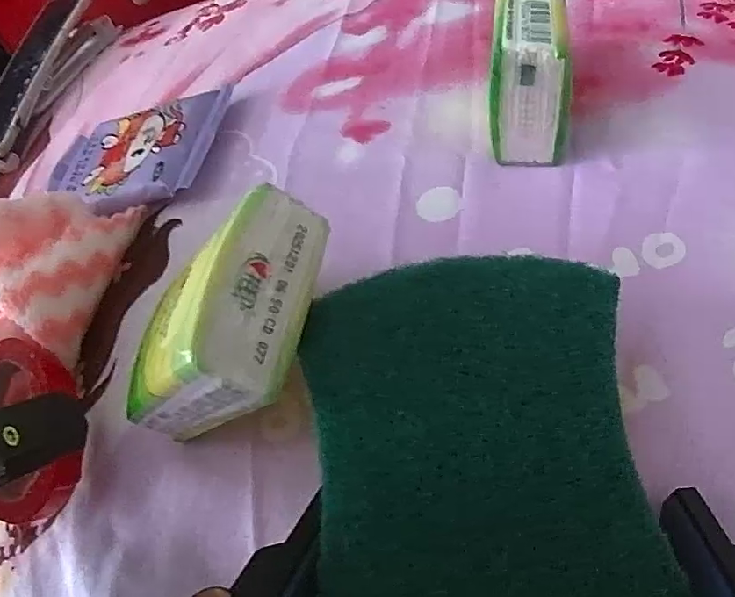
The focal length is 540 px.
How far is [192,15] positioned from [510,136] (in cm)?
27.4

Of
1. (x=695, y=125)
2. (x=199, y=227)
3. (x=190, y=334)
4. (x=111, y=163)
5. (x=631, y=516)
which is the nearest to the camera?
(x=631, y=516)

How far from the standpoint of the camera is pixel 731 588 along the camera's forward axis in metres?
0.062

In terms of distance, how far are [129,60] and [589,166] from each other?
0.994ft

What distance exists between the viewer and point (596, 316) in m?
0.105

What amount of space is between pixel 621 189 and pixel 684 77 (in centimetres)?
6.6

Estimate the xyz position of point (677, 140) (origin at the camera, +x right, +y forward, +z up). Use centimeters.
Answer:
(9.8, 15.1, 5.5)

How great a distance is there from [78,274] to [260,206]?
98mm

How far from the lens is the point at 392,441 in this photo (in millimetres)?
97

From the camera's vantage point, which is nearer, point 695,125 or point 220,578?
point 220,578

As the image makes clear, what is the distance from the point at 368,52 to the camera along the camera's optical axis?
22.0 centimetres

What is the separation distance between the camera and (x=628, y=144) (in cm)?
15.6

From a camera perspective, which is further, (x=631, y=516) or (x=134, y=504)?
(x=134, y=504)

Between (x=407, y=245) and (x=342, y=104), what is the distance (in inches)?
3.08

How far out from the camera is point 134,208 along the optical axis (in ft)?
0.657

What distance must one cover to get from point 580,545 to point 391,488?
35 millimetres

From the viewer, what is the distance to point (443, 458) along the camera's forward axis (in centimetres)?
9.3

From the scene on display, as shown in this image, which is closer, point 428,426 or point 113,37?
point 428,426

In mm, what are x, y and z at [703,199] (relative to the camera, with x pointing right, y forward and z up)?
(98, 138, 32)

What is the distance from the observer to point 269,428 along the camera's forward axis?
0.466ft

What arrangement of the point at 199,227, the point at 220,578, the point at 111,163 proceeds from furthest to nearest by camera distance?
the point at 111,163
the point at 199,227
the point at 220,578

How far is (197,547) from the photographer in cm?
13.1

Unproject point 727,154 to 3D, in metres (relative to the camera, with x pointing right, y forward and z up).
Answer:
(0.113, 0.143, 0.051)
